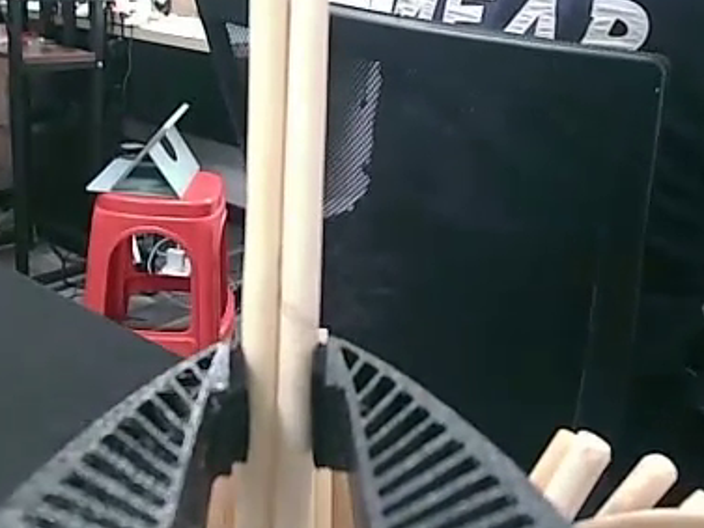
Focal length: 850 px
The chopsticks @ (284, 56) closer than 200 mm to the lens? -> yes
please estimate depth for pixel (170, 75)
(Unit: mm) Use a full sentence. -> The picture puts pixel (170, 75) at a depth of 2374 mm.
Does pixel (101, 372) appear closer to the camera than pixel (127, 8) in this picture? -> yes
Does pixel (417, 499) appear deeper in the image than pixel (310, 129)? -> no
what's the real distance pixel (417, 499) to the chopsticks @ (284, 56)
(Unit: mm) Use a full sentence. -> distance from pixel (417, 499) to the chopsticks @ (284, 56) is roughly 71 mm
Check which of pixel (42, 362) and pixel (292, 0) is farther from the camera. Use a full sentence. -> Checking pixel (42, 362) against pixel (292, 0), the farther from the camera turns out to be pixel (42, 362).
